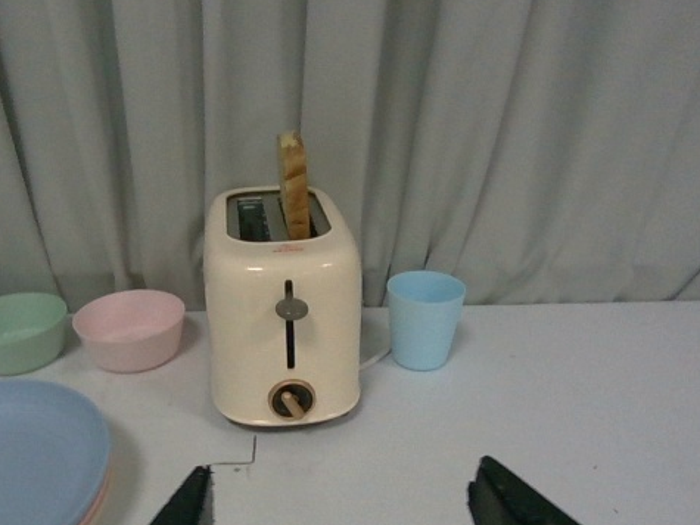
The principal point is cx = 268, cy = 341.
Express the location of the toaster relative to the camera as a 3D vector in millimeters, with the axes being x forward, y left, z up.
[448, -11, 34]
